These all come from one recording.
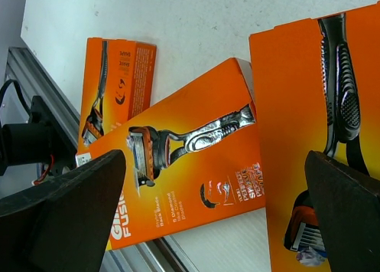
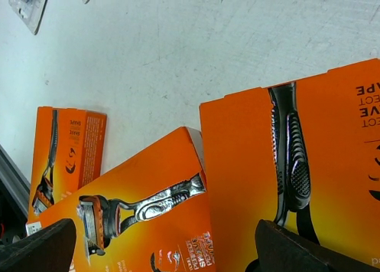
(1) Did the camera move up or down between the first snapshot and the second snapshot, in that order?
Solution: up
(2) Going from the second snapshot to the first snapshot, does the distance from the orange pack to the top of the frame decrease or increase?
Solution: decrease
